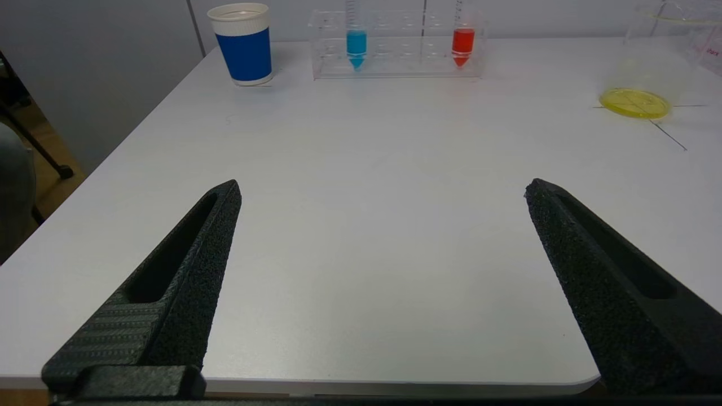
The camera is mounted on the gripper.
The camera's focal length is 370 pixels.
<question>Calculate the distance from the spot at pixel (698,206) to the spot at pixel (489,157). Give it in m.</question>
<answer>0.174 metres</answer>
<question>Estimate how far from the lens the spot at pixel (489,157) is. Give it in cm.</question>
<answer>36.7 centimetres</answer>
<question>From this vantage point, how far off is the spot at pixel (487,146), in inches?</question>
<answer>15.0 inches</answer>
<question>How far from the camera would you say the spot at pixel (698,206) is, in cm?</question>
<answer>30.5 centimetres</answer>
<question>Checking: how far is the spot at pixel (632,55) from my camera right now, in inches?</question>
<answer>16.1 inches</answer>
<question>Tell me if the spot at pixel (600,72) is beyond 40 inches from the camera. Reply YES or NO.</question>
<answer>NO</answer>
